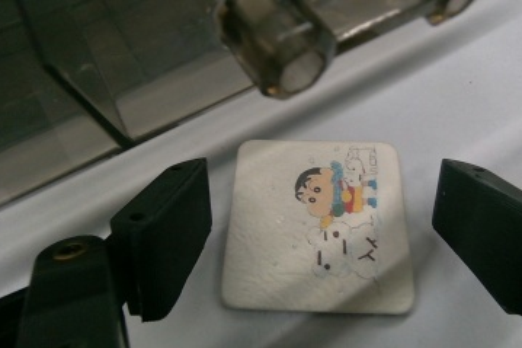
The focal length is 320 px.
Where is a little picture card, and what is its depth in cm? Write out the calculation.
Location: (319, 248)
Endpoints: (230, 224), (404, 229)
Span in pixels = √((404 - 230)² + (229 - 224)²) = 174 px
Physical span ≈ 5.8 cm
Depth = focal length · physical span / span in pixels = 320 · 5.8 / 174 = 10.7 cm
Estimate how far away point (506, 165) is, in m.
0.116
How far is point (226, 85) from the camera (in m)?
0.133
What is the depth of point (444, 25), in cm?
14.6
